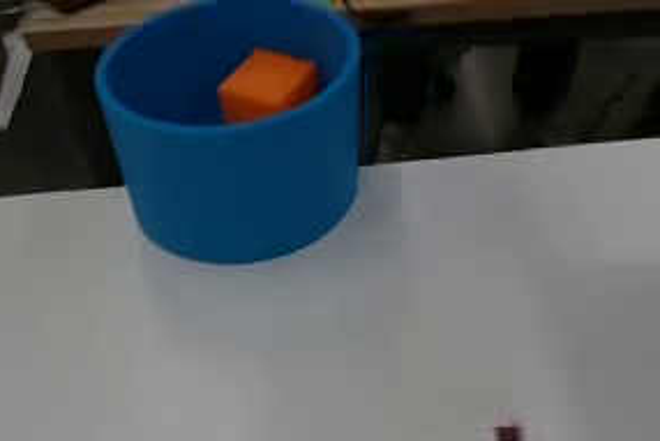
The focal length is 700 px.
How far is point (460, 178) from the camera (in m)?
0.49
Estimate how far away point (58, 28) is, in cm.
97.8
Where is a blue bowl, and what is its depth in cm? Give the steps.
Pixel: (238, 174)
Edge pixels: (109, 131), (358, 131)
Size in pixels = 358 - 109 = 249 px
True size ≈ 15.3 cm
Distance from the camera = focal length · true size / size in pixels = 700 · 15.3 / 249 = 43.0 cm
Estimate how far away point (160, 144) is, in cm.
39.7
